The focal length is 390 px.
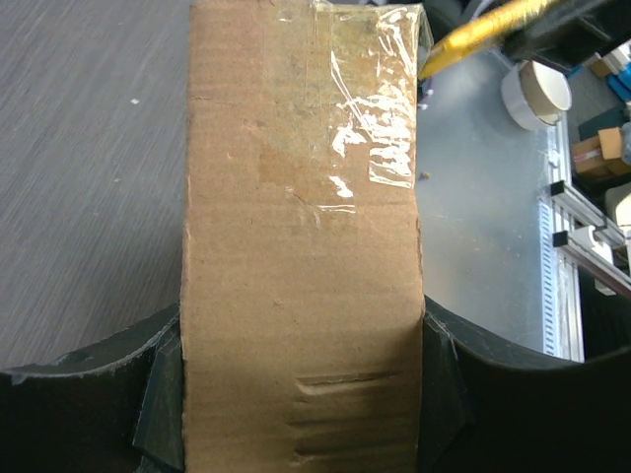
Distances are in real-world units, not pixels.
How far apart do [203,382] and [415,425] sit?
0.180ft

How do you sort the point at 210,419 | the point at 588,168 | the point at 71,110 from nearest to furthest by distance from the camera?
the point at 210,419 < the point at 71,110 < the point at 588,168

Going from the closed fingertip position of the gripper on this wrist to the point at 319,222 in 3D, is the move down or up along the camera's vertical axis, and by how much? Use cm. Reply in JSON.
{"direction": "up", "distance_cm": 2.2}

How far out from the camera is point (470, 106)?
2.219 ft

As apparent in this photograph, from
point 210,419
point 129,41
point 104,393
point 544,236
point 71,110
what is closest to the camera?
point 104,393

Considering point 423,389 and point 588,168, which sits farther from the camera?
point 588,168

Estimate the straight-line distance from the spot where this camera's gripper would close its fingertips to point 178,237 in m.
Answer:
0.230

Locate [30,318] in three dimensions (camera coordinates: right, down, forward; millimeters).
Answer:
(-203, 57, 271)

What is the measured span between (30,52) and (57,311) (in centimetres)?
21.6

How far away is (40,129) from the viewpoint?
306 millimetres

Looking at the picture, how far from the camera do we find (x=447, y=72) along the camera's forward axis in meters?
0.664

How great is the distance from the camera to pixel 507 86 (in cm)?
73.6

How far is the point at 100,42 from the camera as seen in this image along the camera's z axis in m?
0.350

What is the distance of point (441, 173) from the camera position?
579 millimetres

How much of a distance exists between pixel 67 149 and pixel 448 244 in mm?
460

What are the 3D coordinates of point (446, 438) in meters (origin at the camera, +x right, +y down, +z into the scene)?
(0.029, 0.044, 0.085)

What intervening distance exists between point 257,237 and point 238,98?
0.115 ft

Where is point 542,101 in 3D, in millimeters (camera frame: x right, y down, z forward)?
(408, -248, 691)

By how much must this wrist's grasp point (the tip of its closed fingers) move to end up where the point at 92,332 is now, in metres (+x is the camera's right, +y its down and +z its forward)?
(-0.166, 0.053, 0.140)

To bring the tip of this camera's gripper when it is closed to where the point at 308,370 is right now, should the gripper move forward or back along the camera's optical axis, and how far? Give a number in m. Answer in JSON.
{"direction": "back", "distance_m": 0.056}

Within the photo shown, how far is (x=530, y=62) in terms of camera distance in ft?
2.280

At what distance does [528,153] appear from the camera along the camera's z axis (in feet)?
2.473

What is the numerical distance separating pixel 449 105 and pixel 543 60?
0.460 metres

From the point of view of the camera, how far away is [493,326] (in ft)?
1.813

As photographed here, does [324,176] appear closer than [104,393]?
No

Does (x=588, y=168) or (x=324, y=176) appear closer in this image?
(x=324, y=176)

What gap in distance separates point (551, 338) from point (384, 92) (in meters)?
0.673
